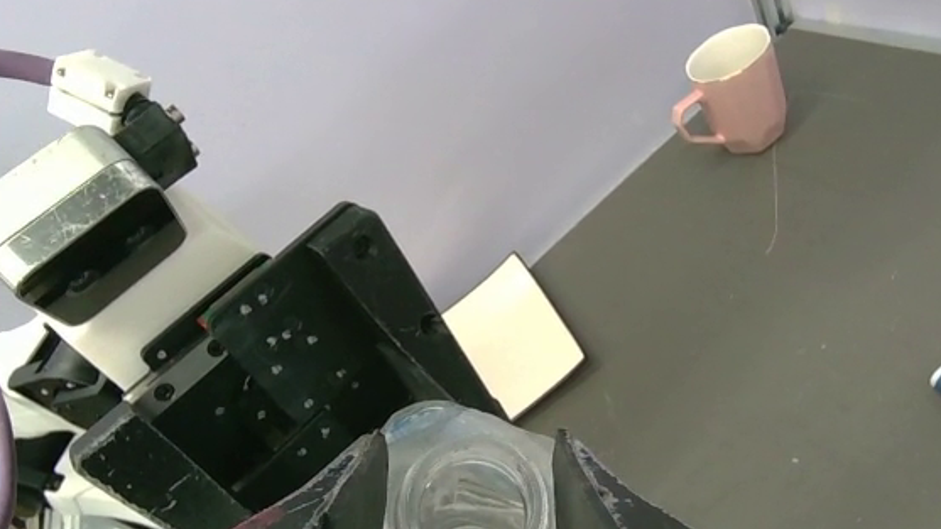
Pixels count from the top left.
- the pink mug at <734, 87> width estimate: 97 millimetres
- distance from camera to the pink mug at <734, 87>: 644 millimetres
